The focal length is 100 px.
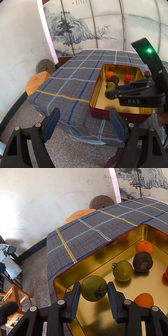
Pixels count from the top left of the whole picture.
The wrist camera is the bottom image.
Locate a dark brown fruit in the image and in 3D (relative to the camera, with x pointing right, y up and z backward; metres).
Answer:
(142,261), at (0.101, -0.015, -0.141)

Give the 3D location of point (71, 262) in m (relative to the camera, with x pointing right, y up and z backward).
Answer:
(-0.031, -0.026, -0.237)

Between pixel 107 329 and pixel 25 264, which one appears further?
pixel 25 264

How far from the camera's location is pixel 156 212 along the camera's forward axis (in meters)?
0.286

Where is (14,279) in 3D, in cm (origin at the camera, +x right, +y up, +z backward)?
(-106.2, -37.3, -109.7)

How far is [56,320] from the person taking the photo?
0.170ft

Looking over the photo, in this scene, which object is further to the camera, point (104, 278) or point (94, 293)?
point (104, 278)

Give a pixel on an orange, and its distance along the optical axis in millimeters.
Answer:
[144,247], 158 millimeters

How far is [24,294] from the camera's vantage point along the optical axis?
85.5cm

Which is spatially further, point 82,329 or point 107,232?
point 107,232

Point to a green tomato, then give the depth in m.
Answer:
[93, 288], 0.106 m

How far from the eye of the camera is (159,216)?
0.868ft

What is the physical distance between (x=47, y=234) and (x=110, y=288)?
1.661 meters

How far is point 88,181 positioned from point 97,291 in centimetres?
164.0

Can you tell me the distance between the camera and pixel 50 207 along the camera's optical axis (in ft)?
4.330

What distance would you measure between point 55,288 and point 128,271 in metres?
0.124

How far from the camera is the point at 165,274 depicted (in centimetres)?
12.9

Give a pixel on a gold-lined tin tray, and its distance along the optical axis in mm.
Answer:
[143, 232], 190 mm

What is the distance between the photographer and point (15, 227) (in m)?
1.278

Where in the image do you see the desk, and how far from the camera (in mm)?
(109,224), 306 mm

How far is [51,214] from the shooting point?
54.98 inches

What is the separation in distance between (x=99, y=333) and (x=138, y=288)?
102 millimetres
